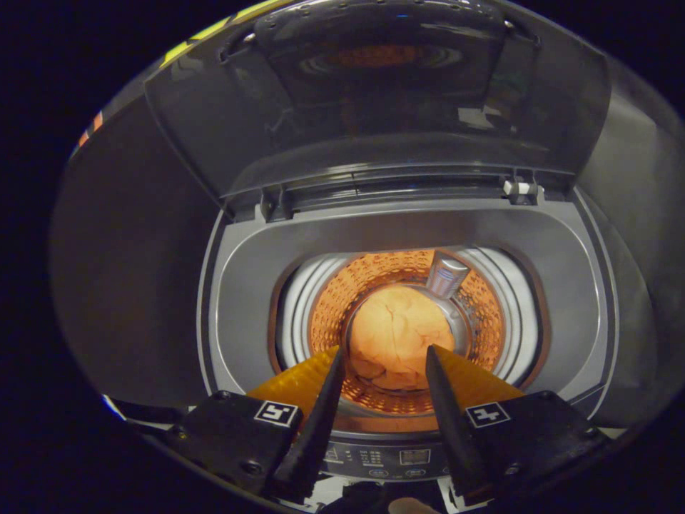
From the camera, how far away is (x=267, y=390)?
0.308 feet

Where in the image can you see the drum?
(484, 313)

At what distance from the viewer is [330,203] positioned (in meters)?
0.19

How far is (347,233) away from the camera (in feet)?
0.66

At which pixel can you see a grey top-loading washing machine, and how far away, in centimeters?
(569, 286), 12.5 centimeters

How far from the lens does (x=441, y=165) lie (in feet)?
0.50

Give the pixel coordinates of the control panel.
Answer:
[392, 457]

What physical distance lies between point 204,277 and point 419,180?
21.3 centimetres

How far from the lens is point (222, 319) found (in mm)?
189

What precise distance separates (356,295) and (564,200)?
0.23 meters

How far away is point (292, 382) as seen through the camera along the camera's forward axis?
10.4cm

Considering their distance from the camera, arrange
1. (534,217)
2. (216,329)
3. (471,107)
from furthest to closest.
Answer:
1. (216,329)
2. (534,217)
3. (471,107)

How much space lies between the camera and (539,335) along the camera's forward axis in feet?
0.48

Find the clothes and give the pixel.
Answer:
[399, 332]

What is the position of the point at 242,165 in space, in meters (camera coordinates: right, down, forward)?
(-0.093, -0.090, 0.173)

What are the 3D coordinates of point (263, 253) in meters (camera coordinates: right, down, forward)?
(-0.081, -0.005, 0.224)

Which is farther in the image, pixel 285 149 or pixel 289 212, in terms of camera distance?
pixel 289 212

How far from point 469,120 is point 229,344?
286mm

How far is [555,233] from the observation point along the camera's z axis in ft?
0.43

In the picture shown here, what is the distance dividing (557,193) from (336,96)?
211mm

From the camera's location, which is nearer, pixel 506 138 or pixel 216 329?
pixel 506 138
